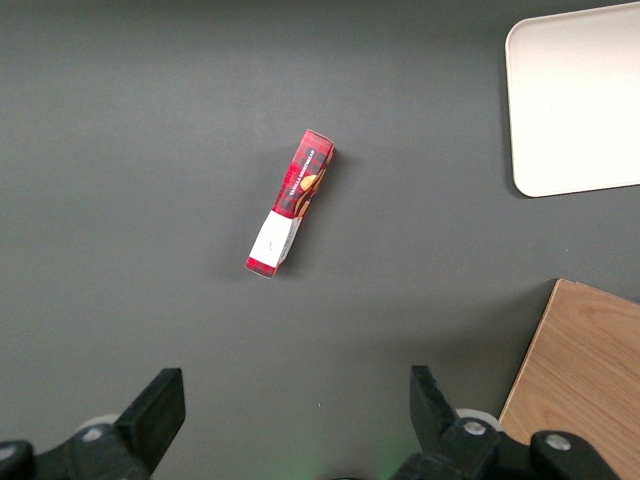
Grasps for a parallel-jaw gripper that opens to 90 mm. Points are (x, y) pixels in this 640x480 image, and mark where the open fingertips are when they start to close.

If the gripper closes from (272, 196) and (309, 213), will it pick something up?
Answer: Yes

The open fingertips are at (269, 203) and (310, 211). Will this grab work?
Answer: Yes

